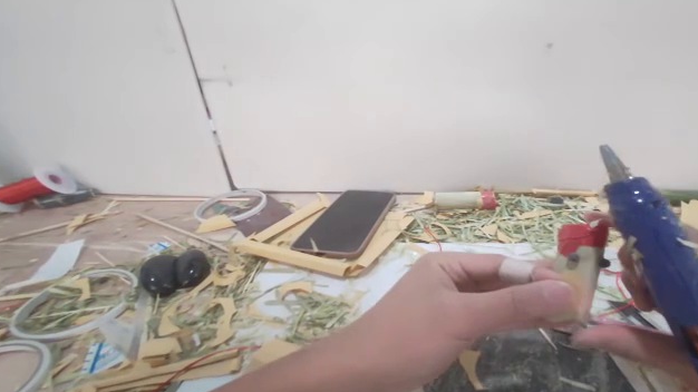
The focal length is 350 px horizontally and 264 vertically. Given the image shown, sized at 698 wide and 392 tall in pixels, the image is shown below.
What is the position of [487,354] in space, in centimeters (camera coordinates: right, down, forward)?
(10.5, 15.7, 26.0)

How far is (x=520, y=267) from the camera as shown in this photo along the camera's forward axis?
0.171 metres

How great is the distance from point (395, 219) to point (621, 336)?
29.8cm

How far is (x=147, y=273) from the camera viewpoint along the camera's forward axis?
0.394 metres

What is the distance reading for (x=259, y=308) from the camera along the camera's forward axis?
1.128 ft

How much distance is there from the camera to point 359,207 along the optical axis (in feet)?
1.547

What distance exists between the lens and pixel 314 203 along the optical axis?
1.654 feet

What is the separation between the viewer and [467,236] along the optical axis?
1.283 feet

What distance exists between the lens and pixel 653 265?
0.116 m

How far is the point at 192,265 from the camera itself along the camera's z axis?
40.0 cm

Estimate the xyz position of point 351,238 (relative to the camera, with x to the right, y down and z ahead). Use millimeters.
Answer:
(7, 61, 403)

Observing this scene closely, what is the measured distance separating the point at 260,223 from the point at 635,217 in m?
0.421

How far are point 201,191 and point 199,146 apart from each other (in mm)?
90

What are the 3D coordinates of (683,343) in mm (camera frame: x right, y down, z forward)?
(132, 79, 119)

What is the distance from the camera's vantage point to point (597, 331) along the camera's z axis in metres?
0.151

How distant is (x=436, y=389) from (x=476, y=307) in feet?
0.462
